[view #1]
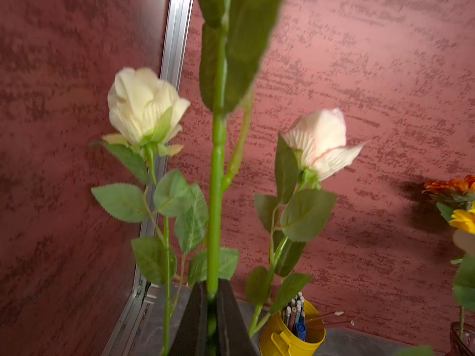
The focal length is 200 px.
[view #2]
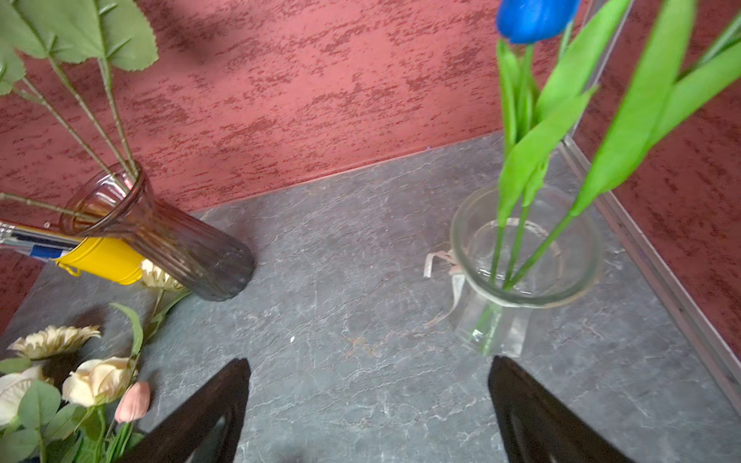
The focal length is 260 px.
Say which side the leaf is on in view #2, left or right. right
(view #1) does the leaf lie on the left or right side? left
